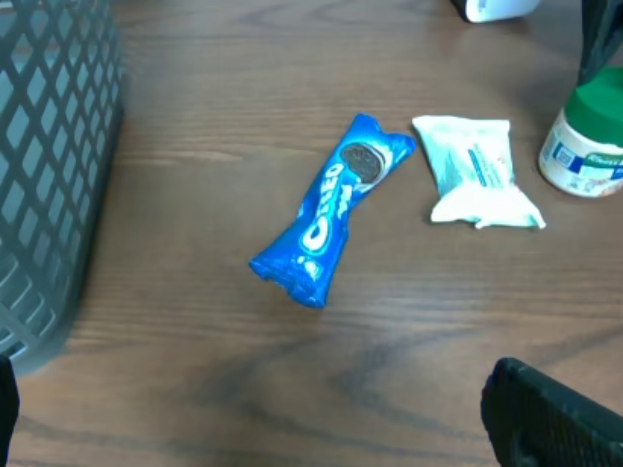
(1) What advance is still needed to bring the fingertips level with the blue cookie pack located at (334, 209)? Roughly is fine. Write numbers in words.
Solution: Eleven inches
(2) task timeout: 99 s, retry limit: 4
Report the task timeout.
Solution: 99 s
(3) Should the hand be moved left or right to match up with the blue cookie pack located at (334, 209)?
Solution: Right
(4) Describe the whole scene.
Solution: Several small items sit on a brown wood-grain surface, including a blue Oreo pack, a small white and teal packet, and a white jar with a green lid. A grey-green plastic basket with diamond-shaped holes stands on the left. Dark gripper parts show at the edges of the view.
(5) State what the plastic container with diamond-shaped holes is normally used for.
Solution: It is normally used for holding, storing or carrying items.
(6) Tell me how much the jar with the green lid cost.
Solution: I can't tell its price from the photo.
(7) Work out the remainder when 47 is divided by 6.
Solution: The remainder is 5.
